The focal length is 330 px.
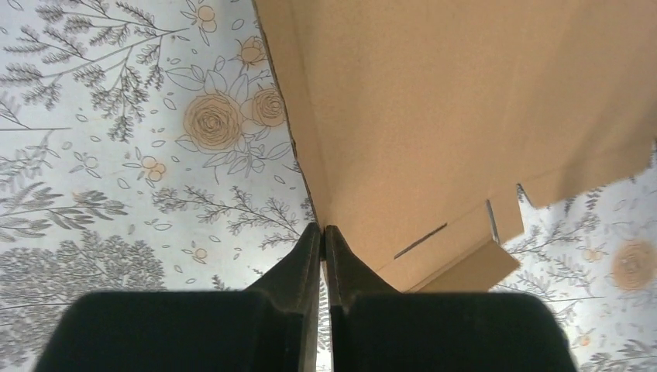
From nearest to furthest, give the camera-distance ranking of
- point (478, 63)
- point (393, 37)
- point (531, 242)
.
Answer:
point (393, 37) → point (478, 63) → point (531, 242)

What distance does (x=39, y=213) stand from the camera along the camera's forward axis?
0.719 feet

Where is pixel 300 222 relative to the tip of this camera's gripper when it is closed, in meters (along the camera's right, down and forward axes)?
(-0.019, 0.006, 0.094)

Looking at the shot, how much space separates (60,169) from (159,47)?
104 millimetres

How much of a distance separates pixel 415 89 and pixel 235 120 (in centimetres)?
12.1

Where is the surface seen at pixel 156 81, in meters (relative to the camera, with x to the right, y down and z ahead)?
(-0.116, -0.072, 0.221)

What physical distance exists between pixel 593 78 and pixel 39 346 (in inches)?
17.34

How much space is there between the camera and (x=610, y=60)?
0.801 ft

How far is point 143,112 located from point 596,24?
0.319 m

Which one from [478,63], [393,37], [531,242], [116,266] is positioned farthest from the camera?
[531,242]

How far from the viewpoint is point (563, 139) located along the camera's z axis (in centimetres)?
25.3

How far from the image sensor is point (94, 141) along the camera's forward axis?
219 millimetres

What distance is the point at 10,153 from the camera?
0.700 feet

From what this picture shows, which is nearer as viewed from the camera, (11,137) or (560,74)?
(11,137)

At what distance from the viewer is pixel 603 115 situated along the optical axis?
10.10 inches

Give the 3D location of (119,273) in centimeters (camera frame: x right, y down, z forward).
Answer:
(-14.7, 5.8, 23.0)

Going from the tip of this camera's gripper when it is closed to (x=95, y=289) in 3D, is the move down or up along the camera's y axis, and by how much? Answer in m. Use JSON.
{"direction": "down", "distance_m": 0.051}

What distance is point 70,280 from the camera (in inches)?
8.89

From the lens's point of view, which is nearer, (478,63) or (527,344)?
(527,344)

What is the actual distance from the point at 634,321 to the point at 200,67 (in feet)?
1.360

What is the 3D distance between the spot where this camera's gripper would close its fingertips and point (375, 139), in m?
0.074

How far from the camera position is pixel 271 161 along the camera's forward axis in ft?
0.775

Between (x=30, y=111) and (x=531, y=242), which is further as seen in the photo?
(x=531, y=242)

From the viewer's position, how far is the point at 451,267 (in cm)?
25.7

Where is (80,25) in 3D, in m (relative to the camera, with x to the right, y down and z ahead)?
(-0.161, -0.105, 0.211)

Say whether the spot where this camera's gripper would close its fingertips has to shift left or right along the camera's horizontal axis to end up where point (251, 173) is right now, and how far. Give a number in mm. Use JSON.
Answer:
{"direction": "left", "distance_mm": 53}

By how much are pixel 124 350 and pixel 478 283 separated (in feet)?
0.855
